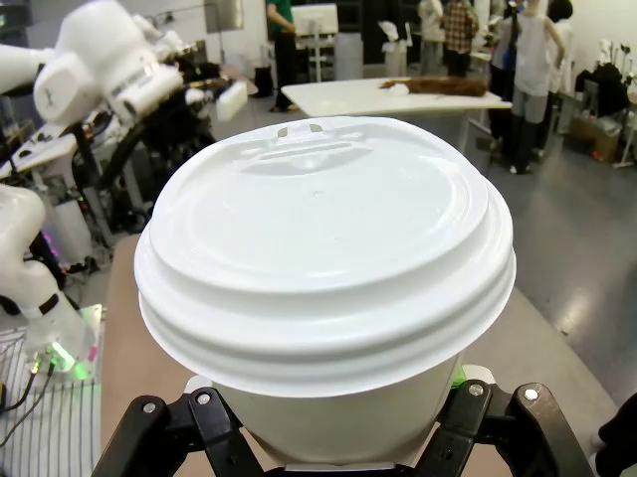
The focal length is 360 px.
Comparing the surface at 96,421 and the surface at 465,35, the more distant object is the surface at 465,35.
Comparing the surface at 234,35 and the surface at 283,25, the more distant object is the surface at 234,35.
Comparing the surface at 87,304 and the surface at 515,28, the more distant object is the surface at 515,28.
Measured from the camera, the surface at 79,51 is 0.32 m away.
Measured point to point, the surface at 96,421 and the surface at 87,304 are 1.63 m apart.
